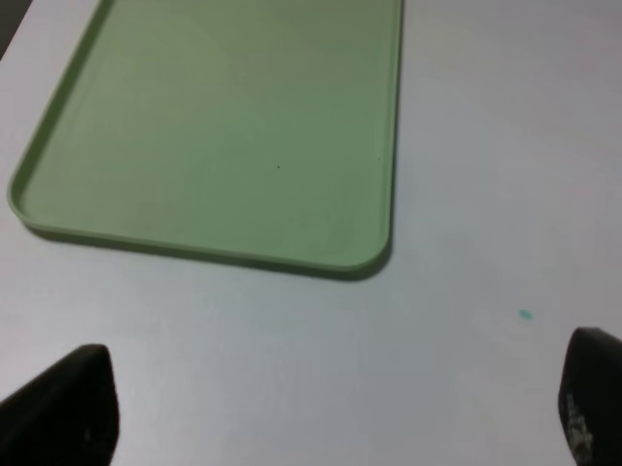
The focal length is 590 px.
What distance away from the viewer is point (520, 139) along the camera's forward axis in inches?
18.56

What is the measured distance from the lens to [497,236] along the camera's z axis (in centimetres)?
42.0

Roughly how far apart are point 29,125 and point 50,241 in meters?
0.107

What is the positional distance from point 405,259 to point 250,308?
0.111 meters

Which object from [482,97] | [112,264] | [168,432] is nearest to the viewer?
[168,432]

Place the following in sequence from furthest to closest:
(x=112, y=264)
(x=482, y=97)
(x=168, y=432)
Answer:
1. (x=482, y=97)
2. (x=112, y=264)
3. (x=168, y=432)

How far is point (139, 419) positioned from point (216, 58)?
0.298 metres

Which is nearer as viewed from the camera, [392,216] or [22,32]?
[392,216]

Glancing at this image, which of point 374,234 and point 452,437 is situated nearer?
point 452,437

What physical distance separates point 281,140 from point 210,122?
0.057m

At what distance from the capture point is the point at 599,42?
1.780ft

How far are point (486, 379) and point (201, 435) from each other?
17.3 cm

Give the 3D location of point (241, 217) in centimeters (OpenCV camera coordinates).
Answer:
(-5.2, -1.3, 41.0)

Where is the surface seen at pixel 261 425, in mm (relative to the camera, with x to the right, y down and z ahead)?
(-31, 108, 338)

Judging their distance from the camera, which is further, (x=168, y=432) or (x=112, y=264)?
(x=112, y=264)

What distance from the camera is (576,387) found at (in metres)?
0.105

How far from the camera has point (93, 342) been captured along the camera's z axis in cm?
35.8

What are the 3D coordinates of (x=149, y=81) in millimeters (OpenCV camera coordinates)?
(-133, -125, 475)

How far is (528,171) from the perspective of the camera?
1.491ft

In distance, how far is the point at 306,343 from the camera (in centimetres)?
36.7

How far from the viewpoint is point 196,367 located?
35.4 cm

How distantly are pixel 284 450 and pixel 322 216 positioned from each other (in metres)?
0.159

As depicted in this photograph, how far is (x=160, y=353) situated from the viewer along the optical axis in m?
0.357
